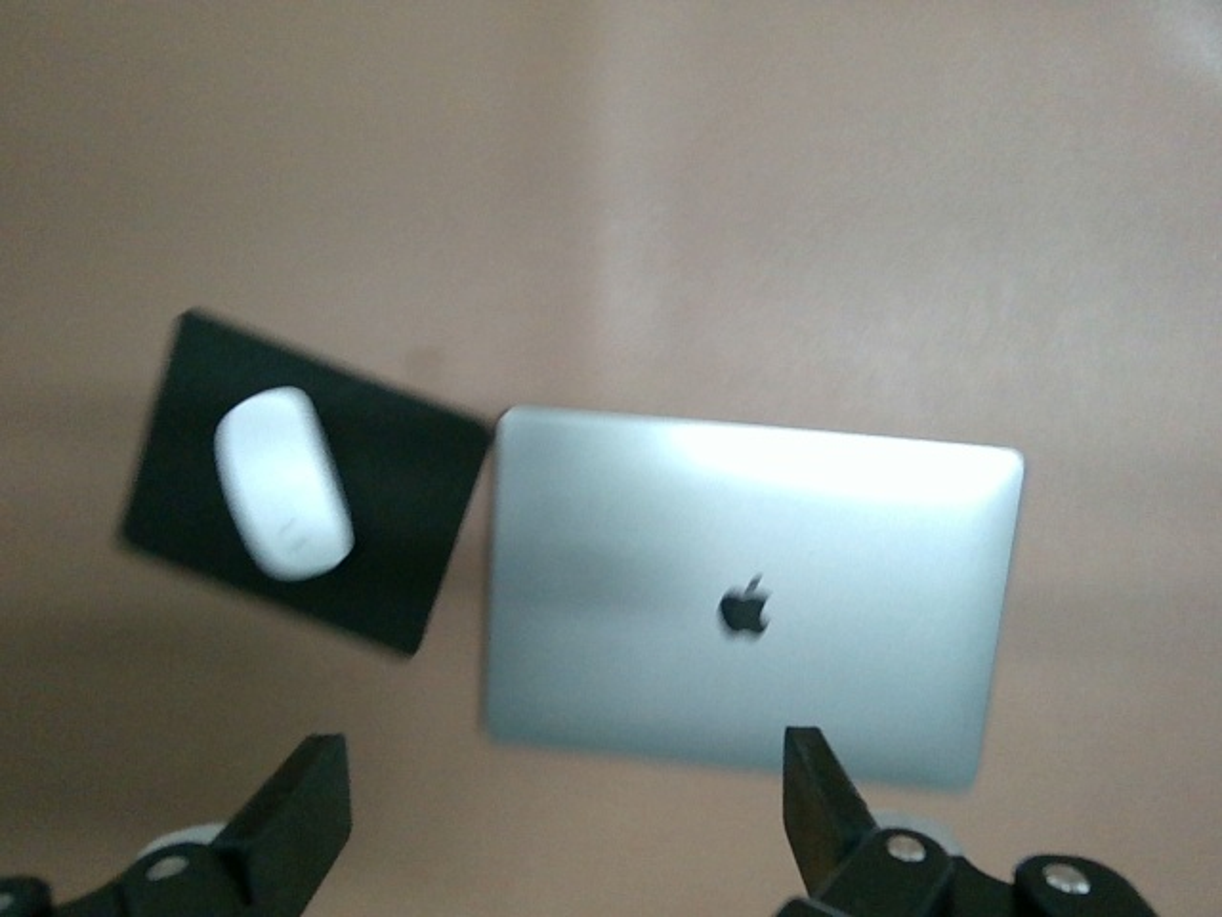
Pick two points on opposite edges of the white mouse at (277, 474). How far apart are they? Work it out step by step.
Real span ≈ 11.3 cm
Endpoints: (251, 397), (312, 578)
Span in pixels = √((312 - 251)² + (578 - 397)²) = 191 px
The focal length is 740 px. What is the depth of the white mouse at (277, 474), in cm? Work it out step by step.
Depth = focal length × real span / span in pixels = 740 × 11.3 / 191 = 43.8 cm
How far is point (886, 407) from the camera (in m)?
0.427
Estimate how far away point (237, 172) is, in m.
0.433
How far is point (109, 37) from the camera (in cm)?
42.7
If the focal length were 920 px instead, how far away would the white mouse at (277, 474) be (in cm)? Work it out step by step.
Depth = focal length × real span / span in pixels = 920 × 11.3 / 191 = 54.4 cm
